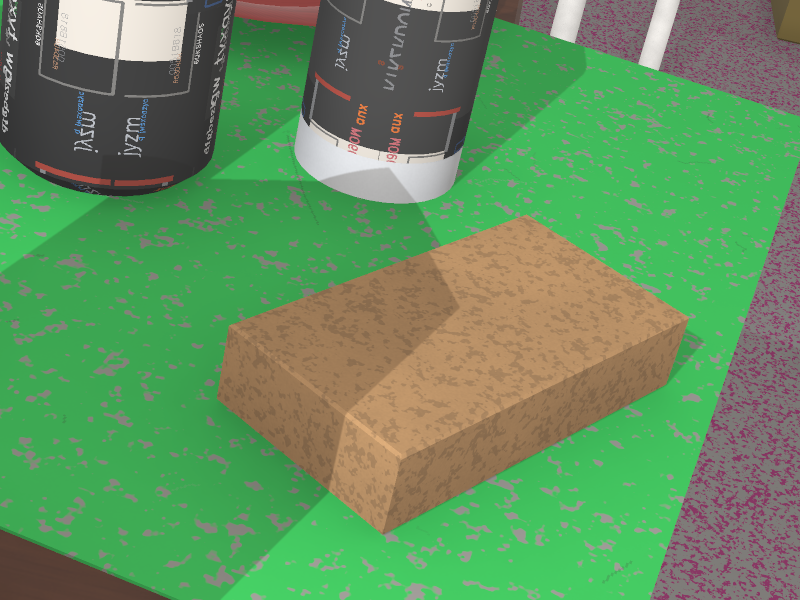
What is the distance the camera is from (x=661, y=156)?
23.71 inches

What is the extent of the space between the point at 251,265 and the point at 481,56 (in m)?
0.104

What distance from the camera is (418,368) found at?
41.4 centimetres

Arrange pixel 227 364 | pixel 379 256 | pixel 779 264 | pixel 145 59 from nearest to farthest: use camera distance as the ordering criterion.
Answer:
pixel 227 364, pixel 145 59, pixel 379 256, pixel 779 264

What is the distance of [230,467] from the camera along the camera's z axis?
0.406m

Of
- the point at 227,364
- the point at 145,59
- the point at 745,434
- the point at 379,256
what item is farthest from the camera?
the point at 745,434

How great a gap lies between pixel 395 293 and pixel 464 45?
10.6cm

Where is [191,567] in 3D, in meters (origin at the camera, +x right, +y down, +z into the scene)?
(-0.048, 0.061, 0.374)

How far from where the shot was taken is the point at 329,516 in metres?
0.398

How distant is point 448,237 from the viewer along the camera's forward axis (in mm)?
522

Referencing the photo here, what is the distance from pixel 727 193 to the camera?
1.927 ft

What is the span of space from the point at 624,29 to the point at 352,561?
2.175 metres

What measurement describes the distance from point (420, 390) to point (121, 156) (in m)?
0.138

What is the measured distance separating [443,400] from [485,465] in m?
0.024

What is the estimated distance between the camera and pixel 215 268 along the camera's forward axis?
18.92 inches

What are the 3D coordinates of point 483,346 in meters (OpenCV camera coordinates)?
(0.022, 0.012, 0.428)

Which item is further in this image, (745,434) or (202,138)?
(745,434)

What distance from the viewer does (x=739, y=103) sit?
2.155ft

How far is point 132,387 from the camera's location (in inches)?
16.75

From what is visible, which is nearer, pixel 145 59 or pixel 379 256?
pixel 145 59

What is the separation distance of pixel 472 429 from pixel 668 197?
202mm

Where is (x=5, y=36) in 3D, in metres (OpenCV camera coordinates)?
(-0.117, -0.078, 0.488)
